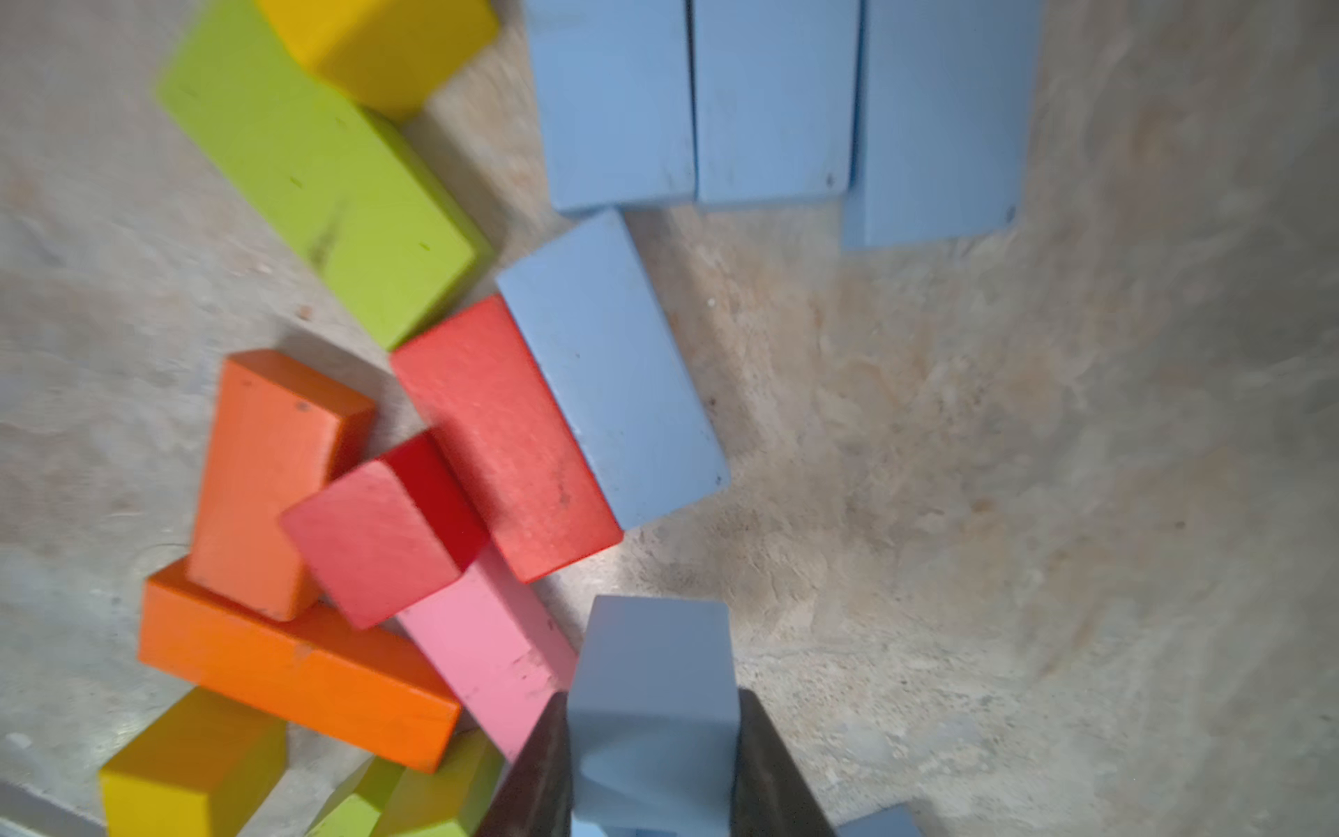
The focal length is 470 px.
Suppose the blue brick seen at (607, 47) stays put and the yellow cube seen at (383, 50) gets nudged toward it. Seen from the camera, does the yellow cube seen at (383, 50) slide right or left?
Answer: Right
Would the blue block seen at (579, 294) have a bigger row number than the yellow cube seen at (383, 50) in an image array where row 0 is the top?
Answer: Yes
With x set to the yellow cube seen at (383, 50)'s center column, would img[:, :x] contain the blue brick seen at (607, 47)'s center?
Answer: No
